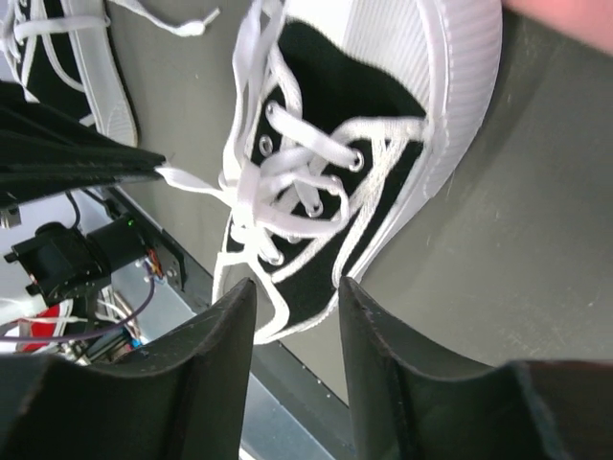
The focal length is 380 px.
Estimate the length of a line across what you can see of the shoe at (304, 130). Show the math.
Actual span ≈ 9.7 cm
Edges: (238, 93), (427, 200)
Span in the image = √((427 - 238)² + (200 - 93)²) = 217 px
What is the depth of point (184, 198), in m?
0.396
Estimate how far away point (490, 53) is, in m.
0.129
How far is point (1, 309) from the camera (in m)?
0.392
